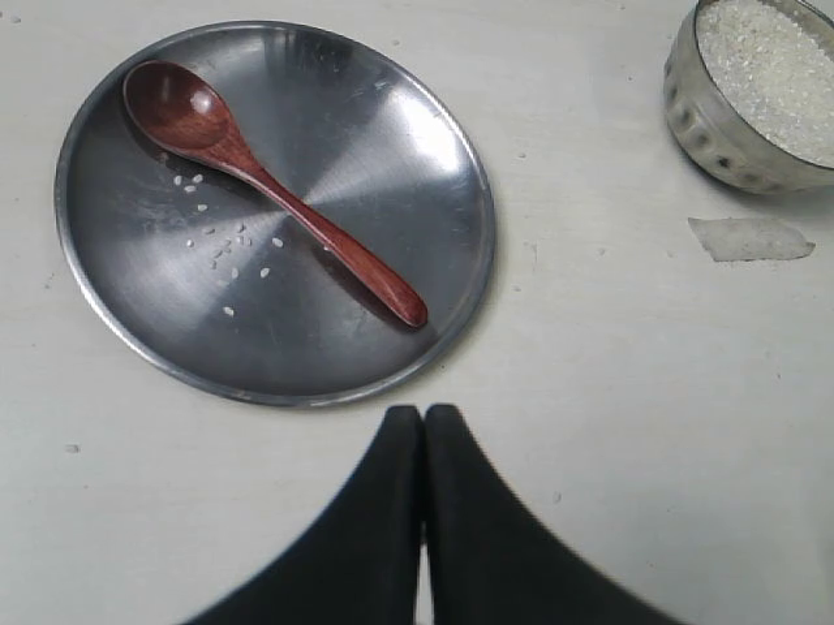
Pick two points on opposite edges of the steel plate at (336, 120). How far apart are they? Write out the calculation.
Physical size: about 19.8 cm
Edge pixels: (57, 213), (493, 213)
Size in the image = 493 - 57 = 436 px
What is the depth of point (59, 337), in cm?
25.9
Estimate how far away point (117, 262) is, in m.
0.27
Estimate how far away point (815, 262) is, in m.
0.40
